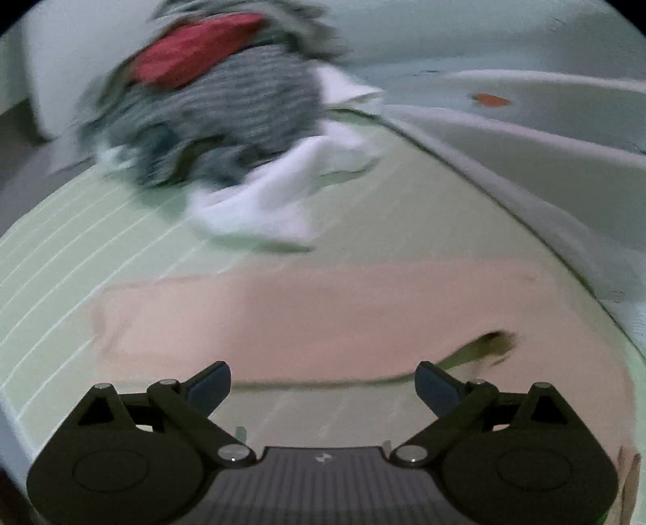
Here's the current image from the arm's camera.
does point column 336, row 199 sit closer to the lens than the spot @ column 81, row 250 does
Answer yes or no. No.
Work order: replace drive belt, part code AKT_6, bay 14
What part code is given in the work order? The part code is AKT_6.
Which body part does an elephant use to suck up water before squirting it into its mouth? An elephant uses its trunk.
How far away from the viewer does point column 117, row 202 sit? It's roughly 27.4 centimeters from the lens.
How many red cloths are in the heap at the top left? There is one red cloth in the heap.
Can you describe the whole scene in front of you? A crumpled heap of grey, red and white cloths sits toward the back of a pale green surface with light stripes. A pinkish garment or cloth is spread out nearer to you, and white sheeting rises on the right. The two dark jaws of your gripper are at the bottom of the view.
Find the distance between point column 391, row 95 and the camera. Its depth is about 46.4 centimeters.
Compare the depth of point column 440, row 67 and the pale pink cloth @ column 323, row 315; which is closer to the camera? The pale pink cloth @ column 323, row 315, by the look of it.
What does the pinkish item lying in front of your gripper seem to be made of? It seems to be made of soft fabric.
